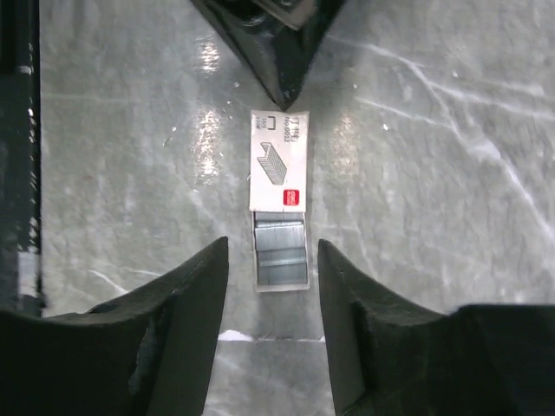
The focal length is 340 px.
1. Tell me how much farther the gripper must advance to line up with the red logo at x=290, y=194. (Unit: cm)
4.1
